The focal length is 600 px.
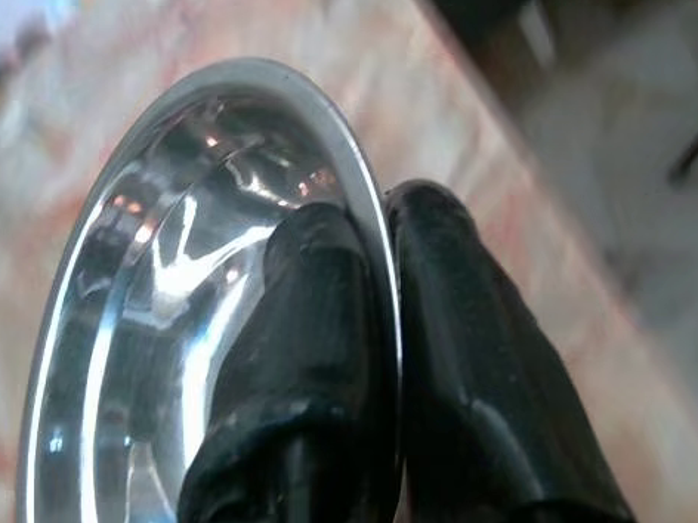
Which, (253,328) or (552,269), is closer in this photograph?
(253,328)

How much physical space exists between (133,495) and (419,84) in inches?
6.78

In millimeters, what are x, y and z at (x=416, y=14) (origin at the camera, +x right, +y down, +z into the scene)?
(29, -109, 263)

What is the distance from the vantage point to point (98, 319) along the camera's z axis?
0.607ft

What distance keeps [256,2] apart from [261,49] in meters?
0.073

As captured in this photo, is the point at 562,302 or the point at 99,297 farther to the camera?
the point at 99,297

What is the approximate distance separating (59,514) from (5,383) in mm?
179

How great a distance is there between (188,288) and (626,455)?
12.4cm

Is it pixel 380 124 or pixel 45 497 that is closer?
pixel 45 497

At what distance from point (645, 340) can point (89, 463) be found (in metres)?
0.155

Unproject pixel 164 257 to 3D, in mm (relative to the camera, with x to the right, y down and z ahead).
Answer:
(-55, -1, 179)

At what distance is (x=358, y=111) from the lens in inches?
9.71

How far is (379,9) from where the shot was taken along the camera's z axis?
0.941 ft

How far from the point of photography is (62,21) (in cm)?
88.5

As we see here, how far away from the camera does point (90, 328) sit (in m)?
0.185

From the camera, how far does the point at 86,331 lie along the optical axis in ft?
0.605

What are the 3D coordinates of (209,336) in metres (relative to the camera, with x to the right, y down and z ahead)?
(-0.041, 0.022, 0.177)

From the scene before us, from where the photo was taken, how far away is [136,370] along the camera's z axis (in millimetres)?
185

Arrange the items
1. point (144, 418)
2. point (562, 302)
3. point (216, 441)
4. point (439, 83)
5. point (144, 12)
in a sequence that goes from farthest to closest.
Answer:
point (144, 12) > point (439, 83) > point (144, 418) > point (562, 302) > point (216, 441)

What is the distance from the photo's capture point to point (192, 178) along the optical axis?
167mm

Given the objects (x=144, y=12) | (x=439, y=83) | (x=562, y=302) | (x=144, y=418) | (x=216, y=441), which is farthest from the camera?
(x=144, y=12)

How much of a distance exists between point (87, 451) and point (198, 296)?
57 mm

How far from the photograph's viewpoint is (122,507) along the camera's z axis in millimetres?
171
